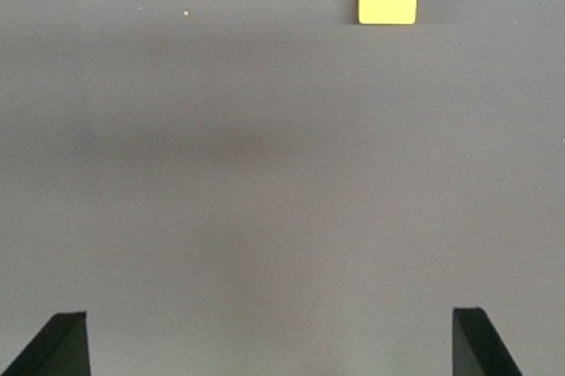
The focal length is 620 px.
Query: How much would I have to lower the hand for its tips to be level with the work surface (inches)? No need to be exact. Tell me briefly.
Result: The tips are 18 inches up.
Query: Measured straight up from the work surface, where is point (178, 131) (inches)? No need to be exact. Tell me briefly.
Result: Its height is 0 inches.
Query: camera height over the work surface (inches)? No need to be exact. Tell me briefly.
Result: The camera is at 23 inches.
